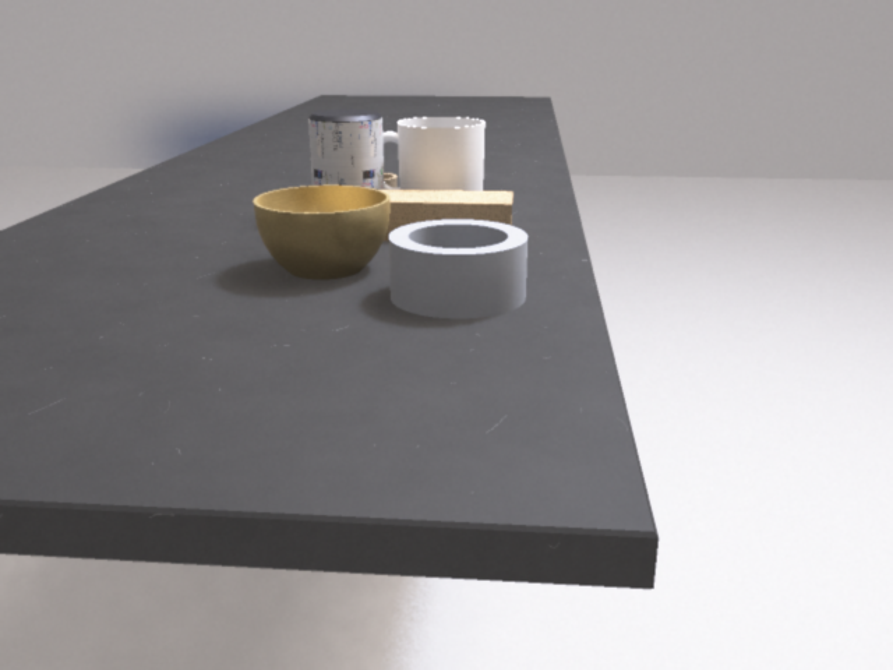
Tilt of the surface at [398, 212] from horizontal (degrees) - 90°
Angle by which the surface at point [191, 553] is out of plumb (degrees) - 0°
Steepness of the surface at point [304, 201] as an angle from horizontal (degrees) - 85°
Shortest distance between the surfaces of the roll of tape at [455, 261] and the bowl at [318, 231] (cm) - 3 centimetres
